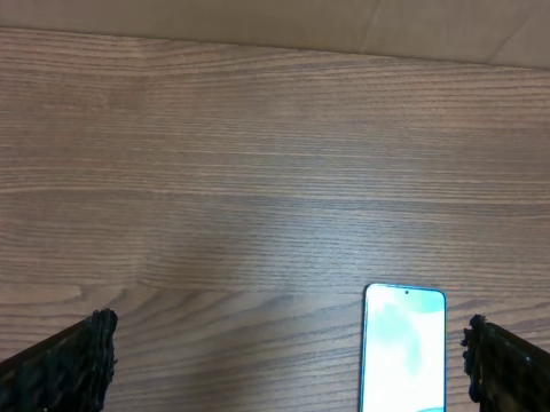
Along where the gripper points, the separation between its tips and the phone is 17.8 centimeters.
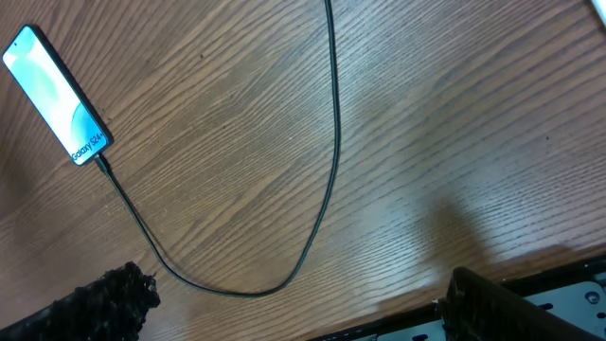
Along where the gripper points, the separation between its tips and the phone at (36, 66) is 30.3 centimeters.
